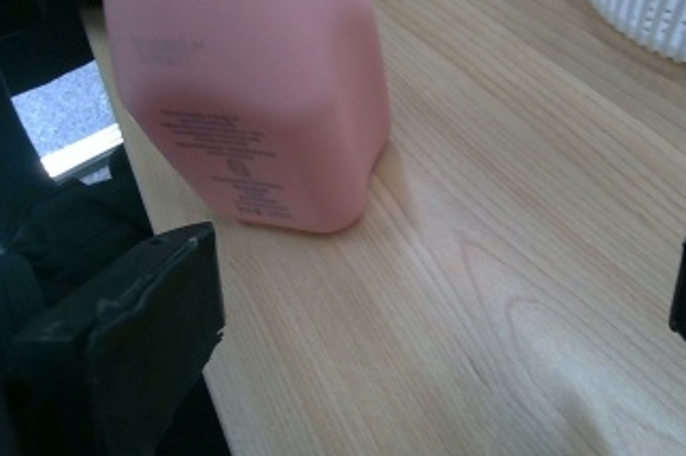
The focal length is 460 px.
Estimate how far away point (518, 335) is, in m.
0.149
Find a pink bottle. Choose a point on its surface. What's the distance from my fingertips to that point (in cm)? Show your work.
Where the fingertips would meet: at (440, 237), depth ≈ 11.2 cm
Pink bottle: at (246, 84), depth ≈ 11.8 cm
Forward = object depth − fingertip depth = 11.8 − 11.2 = 0.6 cm
Right of the fingertips ≈ -4.9 cm
Down from the fingertips ≈ -3.9 cm
Distance = √(forward² + right² + down²) = √(0.6² + (-4.9)² + (-3.9)²) = 6.3 cm
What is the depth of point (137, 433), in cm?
6.2
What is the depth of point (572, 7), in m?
0.241
